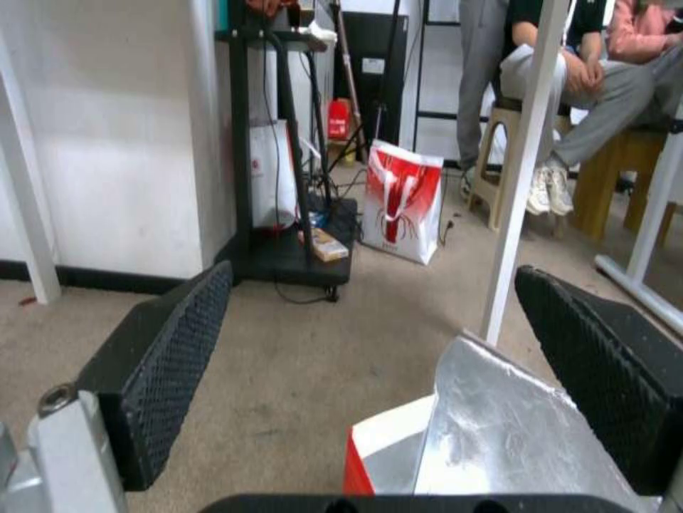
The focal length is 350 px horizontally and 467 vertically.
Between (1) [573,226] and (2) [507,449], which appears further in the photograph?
(1) [573,226]

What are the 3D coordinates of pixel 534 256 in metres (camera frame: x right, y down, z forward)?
(0.812, -0.014, 1.454)

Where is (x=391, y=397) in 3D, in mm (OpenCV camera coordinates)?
(110, 229, 776)

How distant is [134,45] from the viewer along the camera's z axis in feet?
2.73

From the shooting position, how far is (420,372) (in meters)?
0.85

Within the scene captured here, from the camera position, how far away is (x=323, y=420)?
2.329 ft

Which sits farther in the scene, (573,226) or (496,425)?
(573,226)

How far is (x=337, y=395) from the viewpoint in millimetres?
771

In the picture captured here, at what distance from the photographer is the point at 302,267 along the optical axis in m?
1.06

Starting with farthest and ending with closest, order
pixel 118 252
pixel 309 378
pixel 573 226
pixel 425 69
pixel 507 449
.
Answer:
pixel 425 69 > pixel 573 226 > pixel 118 252 > pixel 309 378 > pixel 507 449

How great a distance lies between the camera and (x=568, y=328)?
3.76 inches

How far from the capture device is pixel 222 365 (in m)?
0.82

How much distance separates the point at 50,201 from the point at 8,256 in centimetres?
22.8

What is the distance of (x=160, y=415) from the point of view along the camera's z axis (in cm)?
7.5

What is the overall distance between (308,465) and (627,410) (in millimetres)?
615

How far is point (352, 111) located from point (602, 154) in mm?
1622

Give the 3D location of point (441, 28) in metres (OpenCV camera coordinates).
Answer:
(0.703, -1.241, 2.433)

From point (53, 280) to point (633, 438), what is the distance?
4.166ft

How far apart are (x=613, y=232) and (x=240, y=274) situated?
189.9 centimetres

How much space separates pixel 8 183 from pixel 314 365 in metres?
0.83

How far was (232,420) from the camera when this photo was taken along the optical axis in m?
0.70

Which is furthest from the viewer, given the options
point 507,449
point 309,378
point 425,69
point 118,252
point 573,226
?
point 425,69

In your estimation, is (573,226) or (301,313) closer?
(301,313)
